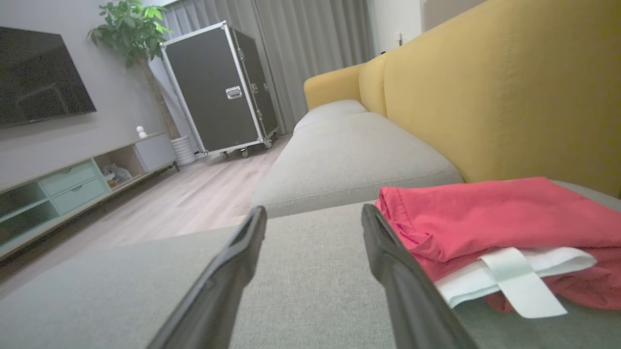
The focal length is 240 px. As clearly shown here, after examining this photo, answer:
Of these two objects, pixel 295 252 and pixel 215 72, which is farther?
pixel 215 72

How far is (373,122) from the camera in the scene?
108.4cm

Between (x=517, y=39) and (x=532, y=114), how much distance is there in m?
0.136

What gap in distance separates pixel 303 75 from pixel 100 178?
2.564 meters

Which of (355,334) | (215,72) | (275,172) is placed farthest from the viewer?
(215,72)

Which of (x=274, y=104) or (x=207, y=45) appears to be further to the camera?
(x=274, y=104)

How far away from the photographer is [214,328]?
0.061 metres

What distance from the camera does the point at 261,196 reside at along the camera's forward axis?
0.644 metres

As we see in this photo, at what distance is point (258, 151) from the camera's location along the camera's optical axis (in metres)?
2.818

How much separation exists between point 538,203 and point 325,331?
0.760ft

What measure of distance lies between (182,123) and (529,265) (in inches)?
153.51

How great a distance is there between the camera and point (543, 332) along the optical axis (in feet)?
0.545

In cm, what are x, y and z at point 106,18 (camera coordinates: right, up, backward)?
(-212.0, 181.8, -234.3)

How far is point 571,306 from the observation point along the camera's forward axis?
17.7 cm

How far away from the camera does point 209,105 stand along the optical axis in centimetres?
244.7

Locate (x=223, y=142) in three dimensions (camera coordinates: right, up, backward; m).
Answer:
(-0.954, 0.556, -2.602)

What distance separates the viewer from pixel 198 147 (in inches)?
142.38

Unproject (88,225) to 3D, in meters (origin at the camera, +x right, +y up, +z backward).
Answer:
(-1.754, -0.251, -1.827)

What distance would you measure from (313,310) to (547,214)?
22.6cm

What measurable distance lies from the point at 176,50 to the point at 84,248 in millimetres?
1907

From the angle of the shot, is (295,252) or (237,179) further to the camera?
(237,179)

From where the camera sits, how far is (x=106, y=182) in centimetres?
196.2

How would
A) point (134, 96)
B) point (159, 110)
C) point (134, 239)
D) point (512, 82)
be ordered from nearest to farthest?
point (512, 82) → point (134, 239) → point (134, 96) → point (159, 110)
